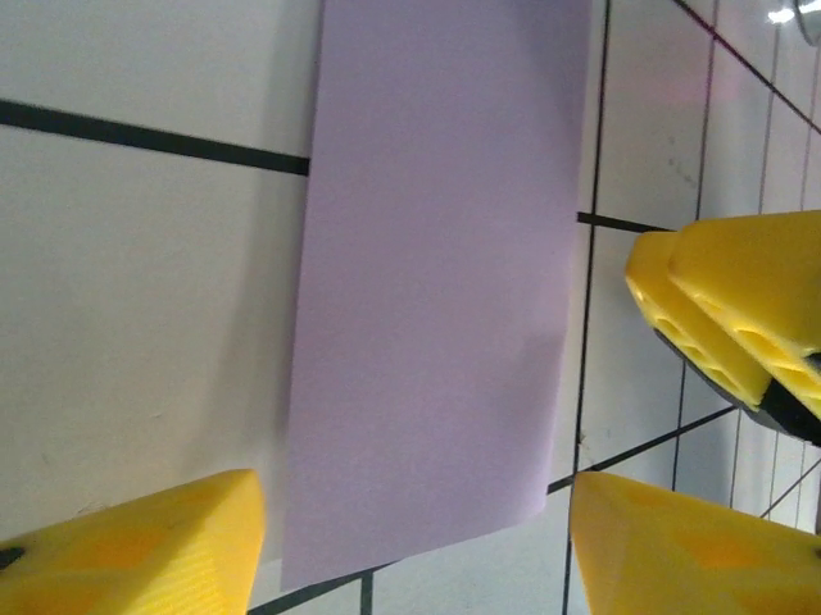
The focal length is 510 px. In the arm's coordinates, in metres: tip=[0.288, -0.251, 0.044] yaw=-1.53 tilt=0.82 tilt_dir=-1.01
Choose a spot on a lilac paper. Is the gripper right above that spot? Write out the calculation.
Lilac paper: pixel (431, 313)
Spot straight below the gripper: (313, 445)
Error right in the picture ≈ 0.037 m
Error up in the picture ≈ 0.029 m
Picture right, in the arm's axes = (cos(yaw), sin(yaw)) = (cos(-1.53), sin(-1.53)) = (0.041, -0.999)
Picture up, in the arm's axes = (-sin(yaw), cos(yaw)) = (0.999, 0.041)
Move = error right × picture right + error up × picture up = 0.037 × (0.041, -0.999) + 0.029 × (0.999, 0.041) = (0.030, -0.036) m
New position = tip + move = (0.288, -0.251) + (0.030, -0.036) = (0.318, -0.287) m
Length of the move = √(0.030² + (-0.036)²) = 0.047 m
Lined up (within 0.02 m)? 0.047 ≥ 0.02, so no
